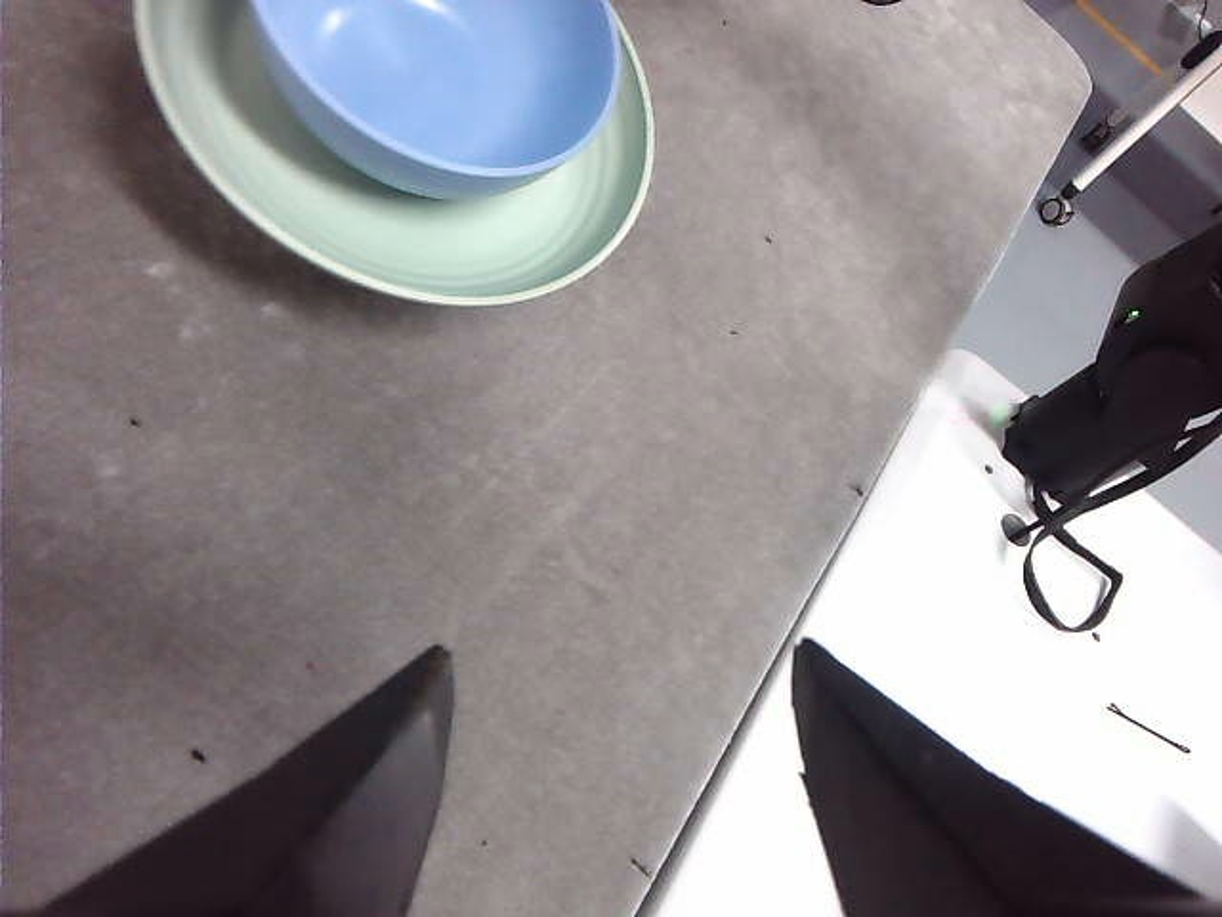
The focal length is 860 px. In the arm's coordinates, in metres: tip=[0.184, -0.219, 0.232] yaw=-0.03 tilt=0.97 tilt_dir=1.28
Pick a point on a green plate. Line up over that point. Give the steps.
Green plate: pixel (480, 237)
Spot straight below the gripper: (410, 868)
Gap right in the picture ≈ -0.005 m (measured parallel to the ground, though from here the point appears right of the landing spot)
Gap up in the picture ≈ 0.271 m
Picture right, in the arm's axes = (cos(yaw), sin(yaw)) = (cos(-0.03), sin(-0.03)) = (1.000, -0.030)
Picture up, in the arm's axes = (-sin(yaw), cos(yaw)) = (0.030, 1.000)
Move = gap right × picture right + gap up × picture up = -0.005 × (1.000, -0.030) + 0.271 × (0.030, 1.000) = (0.003, 0.271) m
Target = tip + move = (0.184, -0.219) + (0.003, 0.271) = (0.187, 0.052) m
Length of the move = √(0.003² + 0.271²) = 0.271 m
Lined up already (within 0.02 m)? 0.271 ≥ 0.02, so no
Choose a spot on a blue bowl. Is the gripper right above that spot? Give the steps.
Blue bowl: pixel (442, 86)
Spot straight below the gripper: (410, 868)
Gap right in the picture ≈ -0.035 m (measured parallel to the ground, though from here the point appears right of the landing spot)
Gap up in the picture ≈ 0.340 m
Picture right, in the arm's axes = (cos(yaw), sin(yaw)) = (cos(-0.03), sin(-0.03)) = (1.000, -0.030)
Picture up, in the arm's axes = (-sin(yaw), cos(yaw)) = (0.030, 1.000)
Move = gap right × picture right + gap up × picture up = -0.035 × (1.000, -0.030) + 0.340 × (0.030, 1.000) = (-0.025, 0.341) m
Target = tip + move = (0.184, -0.219) + (-0.025, 0.341) = (0.159, 0.122) m
Length of the move = √((-0.025)² + 0.341²) = 0.342 m
Lined up (within 0.02 m)? 0.342 ≥ 0.02, so no
